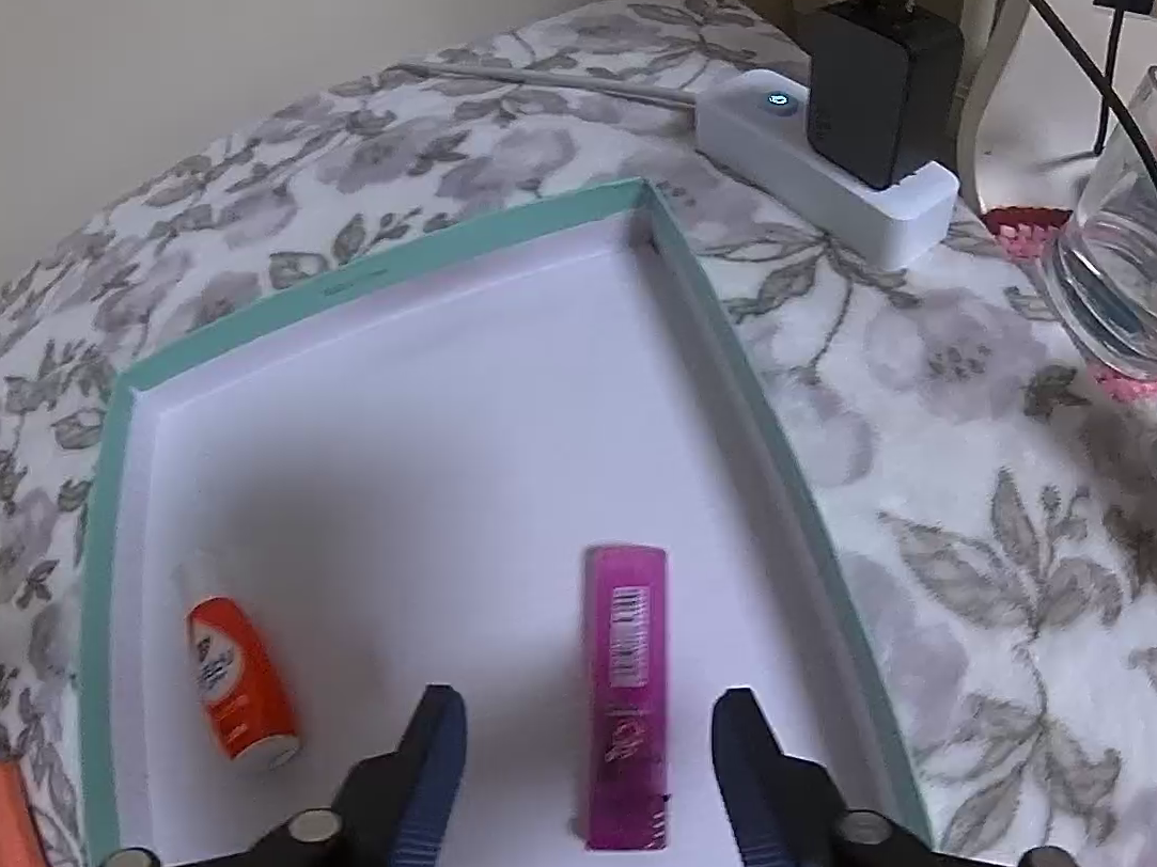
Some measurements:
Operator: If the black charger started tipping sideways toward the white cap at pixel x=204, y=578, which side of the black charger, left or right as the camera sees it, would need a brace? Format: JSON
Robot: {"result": "left"}
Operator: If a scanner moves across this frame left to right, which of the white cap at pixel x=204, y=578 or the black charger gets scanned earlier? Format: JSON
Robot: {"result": "the white cap"}
